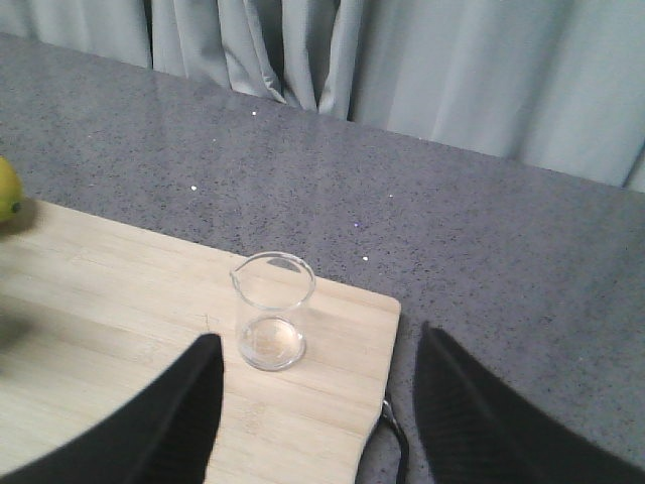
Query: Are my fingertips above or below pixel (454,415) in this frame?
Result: Above.
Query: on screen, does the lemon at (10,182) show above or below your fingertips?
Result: Above.
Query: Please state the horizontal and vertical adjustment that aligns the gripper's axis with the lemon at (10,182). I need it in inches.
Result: 9.0 inches to the left, then 0.9 inches down.
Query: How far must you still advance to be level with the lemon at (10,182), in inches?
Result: Roughly 10.2 inches.
